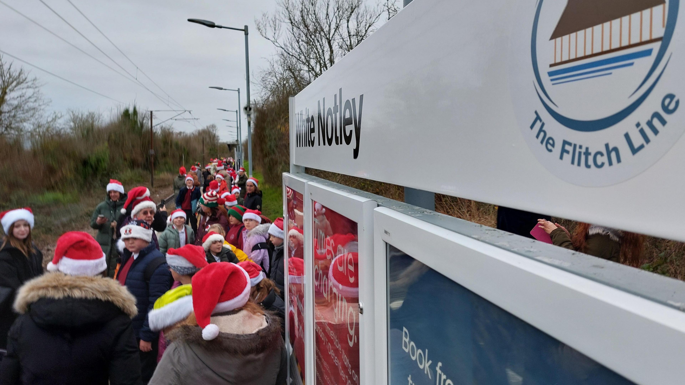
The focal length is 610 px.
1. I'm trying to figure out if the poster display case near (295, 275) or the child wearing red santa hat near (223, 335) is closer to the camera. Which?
child wearing red santa hat
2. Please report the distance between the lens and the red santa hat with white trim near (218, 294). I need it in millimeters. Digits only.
2477
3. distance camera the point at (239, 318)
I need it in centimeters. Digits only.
253.1
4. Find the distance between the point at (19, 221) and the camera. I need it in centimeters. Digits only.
405.7
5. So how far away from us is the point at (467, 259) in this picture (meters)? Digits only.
1.241
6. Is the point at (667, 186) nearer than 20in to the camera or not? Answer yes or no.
No
